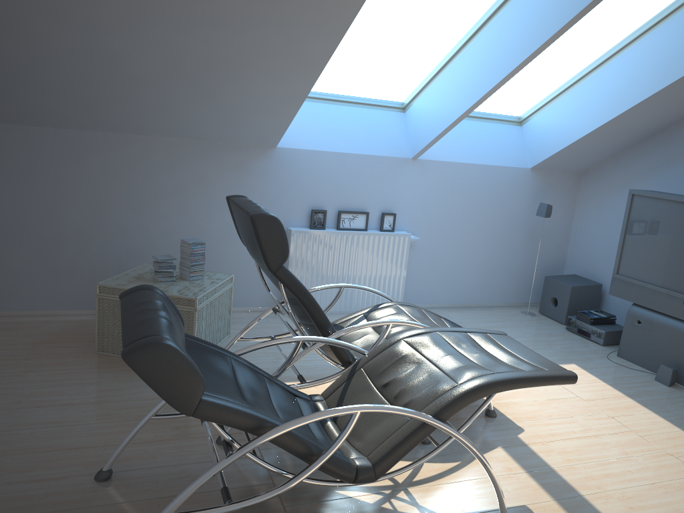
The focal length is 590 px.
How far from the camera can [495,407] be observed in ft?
13.0

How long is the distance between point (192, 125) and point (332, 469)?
3.19m

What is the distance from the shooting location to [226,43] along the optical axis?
3.67 m

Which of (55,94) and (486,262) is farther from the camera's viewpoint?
(486,262)

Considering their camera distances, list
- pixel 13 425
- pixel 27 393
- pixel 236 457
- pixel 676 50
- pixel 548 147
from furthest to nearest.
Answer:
pixel 548 147 → pixel 676 50 → pixel 27 393 → pixel 13 425 → pixel 236 457

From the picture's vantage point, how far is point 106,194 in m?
4.76

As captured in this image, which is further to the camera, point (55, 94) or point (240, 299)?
point (240, 299)

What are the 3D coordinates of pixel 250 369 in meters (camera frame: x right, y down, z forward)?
(-0.43, 0.53, 2.76)

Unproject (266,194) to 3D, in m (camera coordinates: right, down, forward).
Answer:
(-0.66, -0.55, 5.23)

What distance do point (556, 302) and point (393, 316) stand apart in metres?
3.09

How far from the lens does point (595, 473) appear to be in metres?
3.25

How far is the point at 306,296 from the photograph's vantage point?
322cm

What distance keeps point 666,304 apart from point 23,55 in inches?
198

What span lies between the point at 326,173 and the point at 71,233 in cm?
220

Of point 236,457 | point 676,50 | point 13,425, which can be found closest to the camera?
point 236,457

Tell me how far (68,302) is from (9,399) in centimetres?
153

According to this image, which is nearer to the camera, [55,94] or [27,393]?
[27,393]

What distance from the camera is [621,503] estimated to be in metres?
2.99

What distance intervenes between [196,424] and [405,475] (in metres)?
1.20

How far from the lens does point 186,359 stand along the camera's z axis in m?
2.03

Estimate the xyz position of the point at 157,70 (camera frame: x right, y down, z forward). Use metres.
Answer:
(-1.21, -1.22, 3.89)

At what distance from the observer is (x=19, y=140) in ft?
14.6

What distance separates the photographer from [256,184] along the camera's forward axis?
5179 mm
